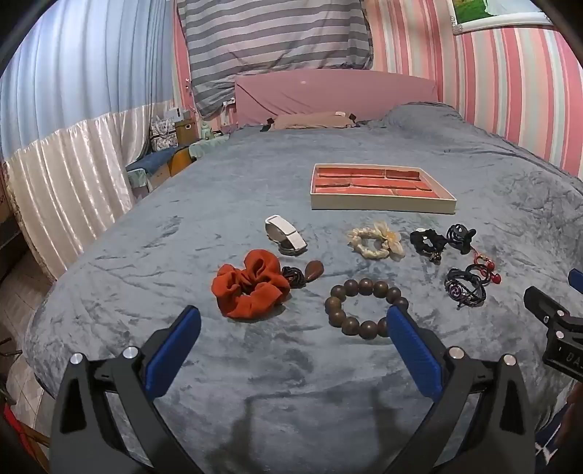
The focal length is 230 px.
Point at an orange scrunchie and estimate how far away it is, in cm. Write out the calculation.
Position in the image: (264, 283)
Opposite edges: (217, 302), (280, 271)
Size in pixels = √((280 - 217)² + (302 - 271)²) = 70 px
Actual size ≈ 8.3 cm
Distance from the camera = focal length × actual size / size in pixels = 230 × 8.3 / 70 = 27.3 cm
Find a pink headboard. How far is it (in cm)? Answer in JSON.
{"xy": [367, 94], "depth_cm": 167.1}
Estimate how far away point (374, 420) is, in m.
0.14
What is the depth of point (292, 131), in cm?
146.8
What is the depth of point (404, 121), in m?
1.38
